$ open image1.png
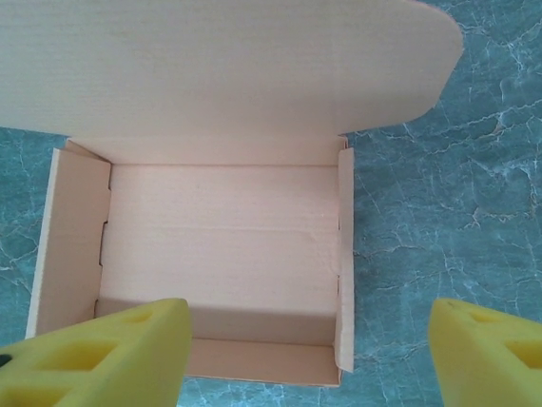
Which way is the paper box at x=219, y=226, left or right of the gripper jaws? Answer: left
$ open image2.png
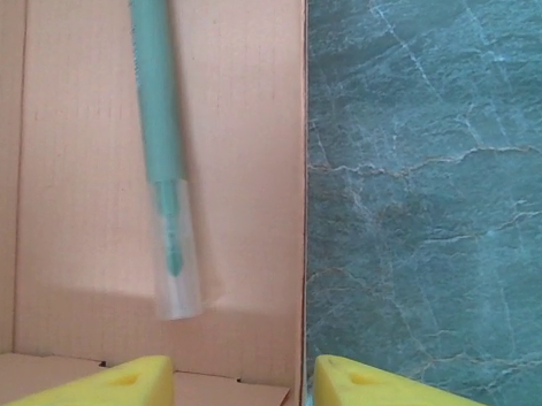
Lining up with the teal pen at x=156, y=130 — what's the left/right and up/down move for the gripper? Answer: left by 2.4 cm, then up by 3.6 cm
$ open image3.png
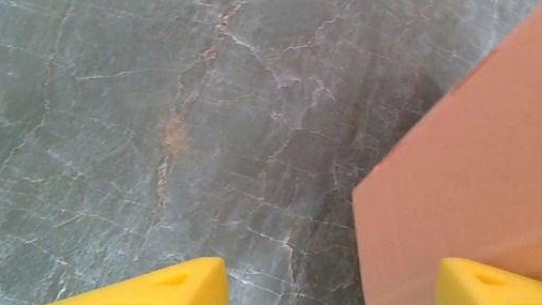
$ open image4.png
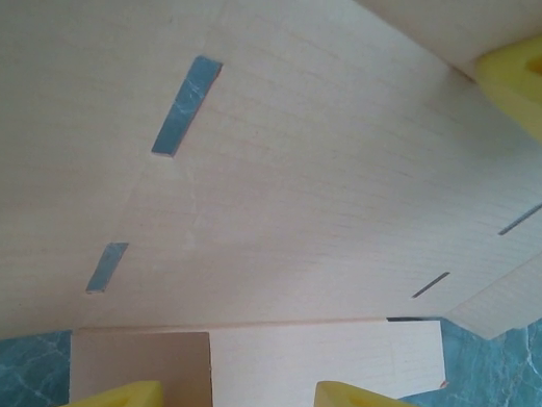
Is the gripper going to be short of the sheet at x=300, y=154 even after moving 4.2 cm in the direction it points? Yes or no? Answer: no
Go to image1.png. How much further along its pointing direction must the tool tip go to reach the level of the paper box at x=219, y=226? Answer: about 11.5 cm
